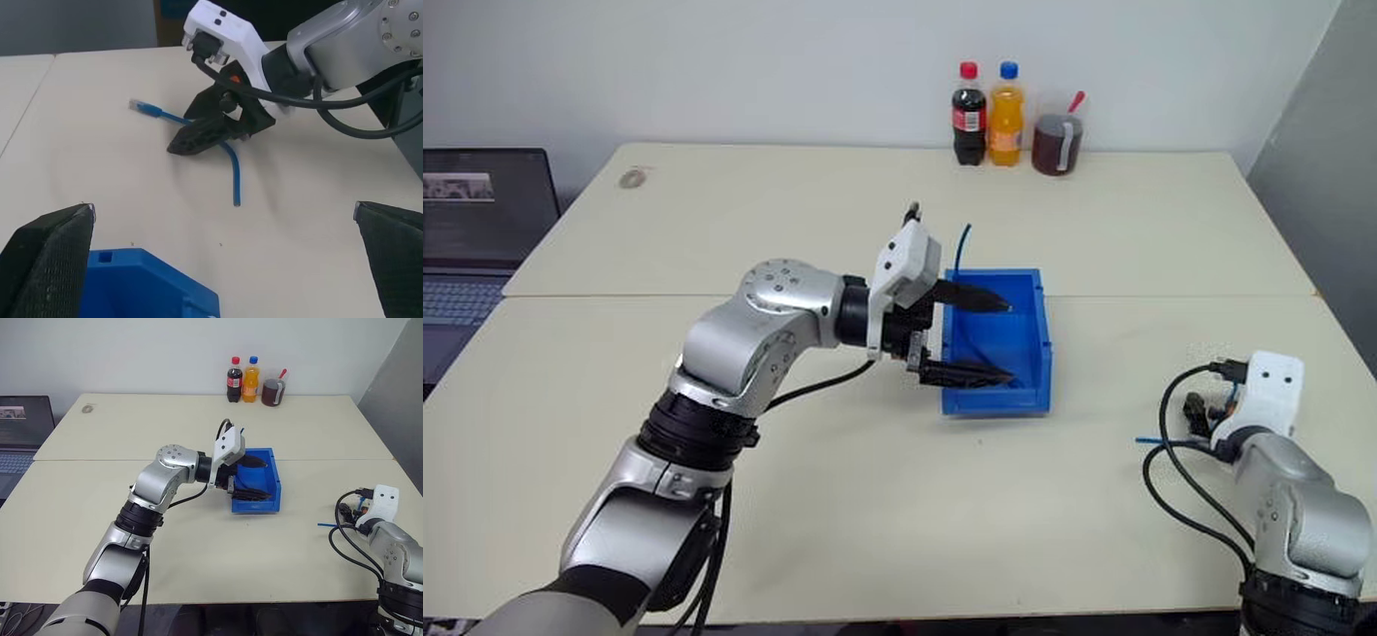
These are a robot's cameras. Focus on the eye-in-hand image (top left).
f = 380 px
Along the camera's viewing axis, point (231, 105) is 33.8 centimeters out.
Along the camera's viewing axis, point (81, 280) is 9.0 centimeters out.
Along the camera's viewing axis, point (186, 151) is 38.3 centimeters out.
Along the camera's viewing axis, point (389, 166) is 38.4 centimeters out.
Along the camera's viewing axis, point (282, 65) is 31.6 centimeters out.
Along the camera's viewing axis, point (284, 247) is 31.2 centimeters out.
